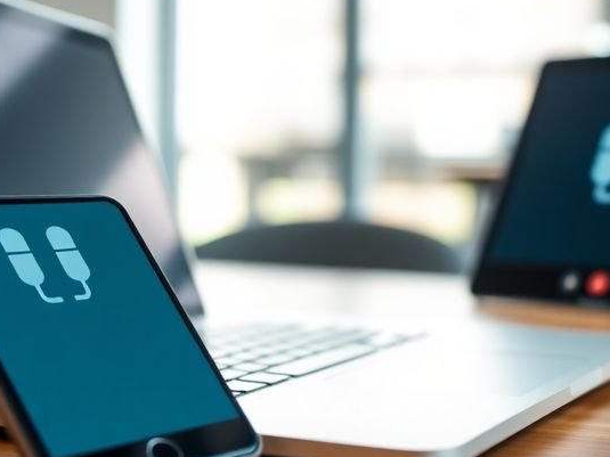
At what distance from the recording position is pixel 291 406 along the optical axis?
0.47m

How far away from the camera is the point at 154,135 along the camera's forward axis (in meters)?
4.93

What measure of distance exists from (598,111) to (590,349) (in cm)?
46

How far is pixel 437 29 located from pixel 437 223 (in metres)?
0.84

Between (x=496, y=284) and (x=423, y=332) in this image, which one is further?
(x=496, y=284)

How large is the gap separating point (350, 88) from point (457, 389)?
4162 millimetres

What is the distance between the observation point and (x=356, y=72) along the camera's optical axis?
15.1 feet

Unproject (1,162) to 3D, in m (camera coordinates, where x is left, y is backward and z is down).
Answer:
(0.19, -0.65, -0.04)

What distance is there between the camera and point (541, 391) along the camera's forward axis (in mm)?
518

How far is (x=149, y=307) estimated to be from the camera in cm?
44

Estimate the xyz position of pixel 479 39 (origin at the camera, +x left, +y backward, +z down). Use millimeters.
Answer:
(-733, -4351, -795)

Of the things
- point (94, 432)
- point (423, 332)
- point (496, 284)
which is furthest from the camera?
point (496, 284)

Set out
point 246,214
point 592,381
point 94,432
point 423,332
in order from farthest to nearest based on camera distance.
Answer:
1. point 246,214
2. point 423,332
3. point 592,381
4. point 94,432

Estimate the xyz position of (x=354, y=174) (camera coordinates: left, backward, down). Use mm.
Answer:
(-221, -4680, -242)

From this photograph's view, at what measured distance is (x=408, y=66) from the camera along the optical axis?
452 centimetres

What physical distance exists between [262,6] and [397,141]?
0.89 m

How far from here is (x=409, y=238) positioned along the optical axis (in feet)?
5.46

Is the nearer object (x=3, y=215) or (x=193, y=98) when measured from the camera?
(x=3, y=215)

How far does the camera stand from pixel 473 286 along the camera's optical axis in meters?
1.08

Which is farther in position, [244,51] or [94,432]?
[244,51]

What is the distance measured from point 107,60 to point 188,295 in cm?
20

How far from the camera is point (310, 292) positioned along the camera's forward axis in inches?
46.0

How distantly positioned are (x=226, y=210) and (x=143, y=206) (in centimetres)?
403
